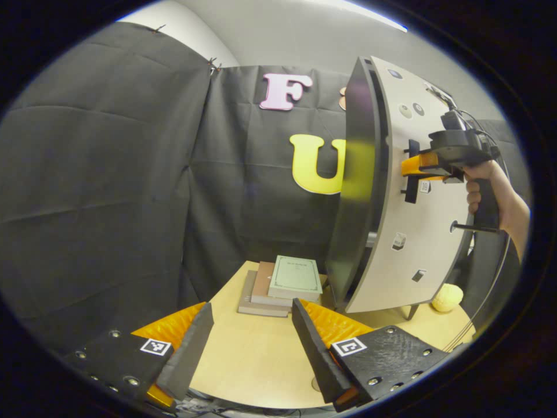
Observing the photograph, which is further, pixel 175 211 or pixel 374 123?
pixel 175 211

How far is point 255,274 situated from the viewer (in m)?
0.748

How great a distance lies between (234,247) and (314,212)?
0.466m

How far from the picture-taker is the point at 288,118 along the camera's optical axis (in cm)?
88.0

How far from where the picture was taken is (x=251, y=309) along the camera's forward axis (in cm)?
52.9

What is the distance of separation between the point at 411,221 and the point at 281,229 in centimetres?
64.5

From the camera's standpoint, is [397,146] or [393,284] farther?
[393,284]

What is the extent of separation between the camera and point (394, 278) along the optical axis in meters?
0.373

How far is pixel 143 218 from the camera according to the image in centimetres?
62.9

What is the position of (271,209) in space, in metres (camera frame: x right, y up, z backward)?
(-0.032, -0.005, -0.907)

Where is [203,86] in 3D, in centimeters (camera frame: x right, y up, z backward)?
(-41.4, 85.6, -82.0)

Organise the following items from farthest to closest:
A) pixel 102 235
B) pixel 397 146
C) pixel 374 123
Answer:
pixel 102 235
pixel 374 123
pixel 397 146

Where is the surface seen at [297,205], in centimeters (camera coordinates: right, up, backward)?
(9.5, 2.1, -89.2)

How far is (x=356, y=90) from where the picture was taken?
469 millimetres

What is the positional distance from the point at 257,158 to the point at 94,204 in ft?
2.542

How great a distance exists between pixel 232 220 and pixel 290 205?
0.310 m

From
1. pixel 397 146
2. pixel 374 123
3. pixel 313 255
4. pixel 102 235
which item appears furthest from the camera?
pixel 313 255

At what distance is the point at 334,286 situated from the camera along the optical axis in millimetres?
524

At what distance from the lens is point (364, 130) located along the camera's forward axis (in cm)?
44.5

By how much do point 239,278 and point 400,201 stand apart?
71.2 cm

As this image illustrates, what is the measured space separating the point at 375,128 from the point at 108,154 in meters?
0.845

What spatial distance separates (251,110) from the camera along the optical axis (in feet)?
2.901

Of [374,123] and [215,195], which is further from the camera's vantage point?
[215,195]
